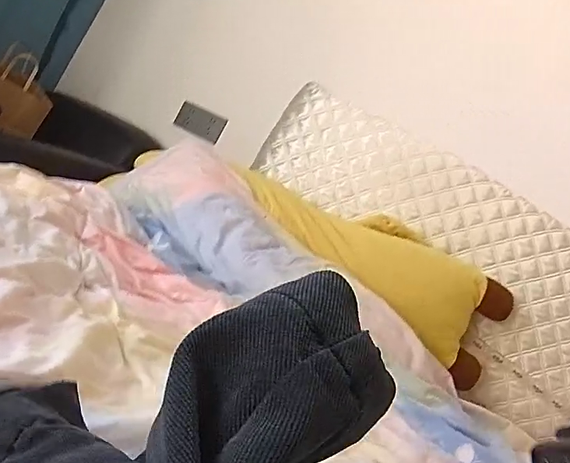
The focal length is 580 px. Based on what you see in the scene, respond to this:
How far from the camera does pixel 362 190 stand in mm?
1540

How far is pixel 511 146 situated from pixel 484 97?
15.2cm

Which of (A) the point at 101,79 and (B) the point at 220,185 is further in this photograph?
(A) the point at 101,79

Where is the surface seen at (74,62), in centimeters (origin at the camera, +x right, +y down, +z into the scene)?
(-77.1, -68.4, 208.2)

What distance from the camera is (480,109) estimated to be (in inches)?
58.33

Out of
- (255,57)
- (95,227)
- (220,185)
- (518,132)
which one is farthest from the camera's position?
(255,57)

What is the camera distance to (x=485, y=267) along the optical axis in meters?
1.385

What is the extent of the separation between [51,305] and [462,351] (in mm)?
1037

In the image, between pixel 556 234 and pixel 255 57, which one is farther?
pixel 255 57

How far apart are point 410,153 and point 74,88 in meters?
1.275

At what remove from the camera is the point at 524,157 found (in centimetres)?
142.2

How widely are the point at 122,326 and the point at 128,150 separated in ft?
4.145

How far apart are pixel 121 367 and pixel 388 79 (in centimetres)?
131.6

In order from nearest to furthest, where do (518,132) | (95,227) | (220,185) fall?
(95,227), (220,185), (518,132)

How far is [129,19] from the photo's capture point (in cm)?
199.9

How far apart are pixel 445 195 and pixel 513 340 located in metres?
0.398

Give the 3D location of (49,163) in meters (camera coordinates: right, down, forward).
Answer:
(-0.534, -0.177, 1.272)

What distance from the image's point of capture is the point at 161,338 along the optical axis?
587 millimetres

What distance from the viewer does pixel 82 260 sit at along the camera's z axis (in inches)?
26.92

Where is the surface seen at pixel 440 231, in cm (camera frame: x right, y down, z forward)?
(39.4, -1.2, 144.8)

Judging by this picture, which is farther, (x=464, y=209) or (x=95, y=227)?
(x=464, y=209)

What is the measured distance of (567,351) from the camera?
1.284 metres

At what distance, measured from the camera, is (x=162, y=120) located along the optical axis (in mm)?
1865
